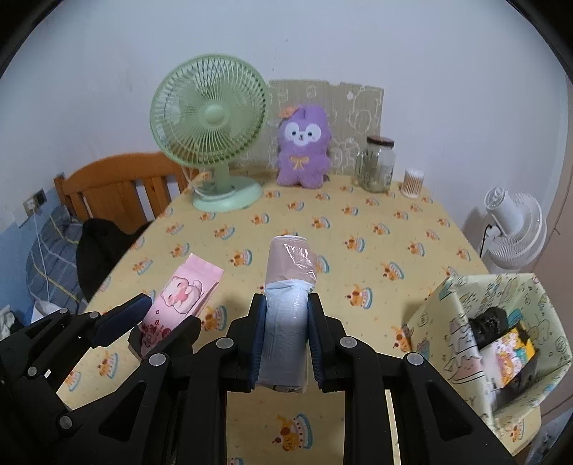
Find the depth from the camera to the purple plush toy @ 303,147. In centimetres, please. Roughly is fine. Somewhere near 49 cm.
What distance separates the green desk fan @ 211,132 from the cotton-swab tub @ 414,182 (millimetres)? About 484 mm, straight-line.
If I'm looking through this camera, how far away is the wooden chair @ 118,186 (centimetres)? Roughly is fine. About 67 cm from the camera.
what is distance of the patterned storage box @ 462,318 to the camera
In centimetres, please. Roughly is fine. Maybe 13 cm.
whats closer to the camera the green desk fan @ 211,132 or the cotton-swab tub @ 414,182 It looks like the green desk fan is nearer.
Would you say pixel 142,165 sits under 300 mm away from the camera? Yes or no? No.
